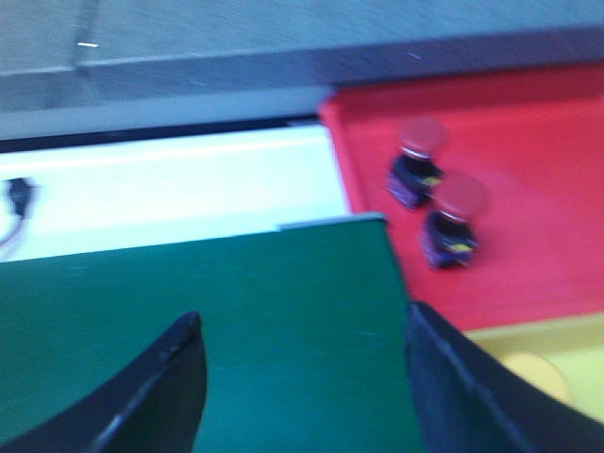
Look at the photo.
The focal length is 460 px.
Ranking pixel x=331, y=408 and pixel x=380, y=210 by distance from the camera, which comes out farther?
pixel x=380, y=210
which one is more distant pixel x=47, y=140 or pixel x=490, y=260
pixel x=47, y=140
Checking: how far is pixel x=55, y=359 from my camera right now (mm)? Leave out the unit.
271
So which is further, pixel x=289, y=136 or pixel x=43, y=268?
pixel x=289, y=136
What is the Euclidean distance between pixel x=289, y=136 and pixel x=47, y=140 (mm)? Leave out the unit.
243
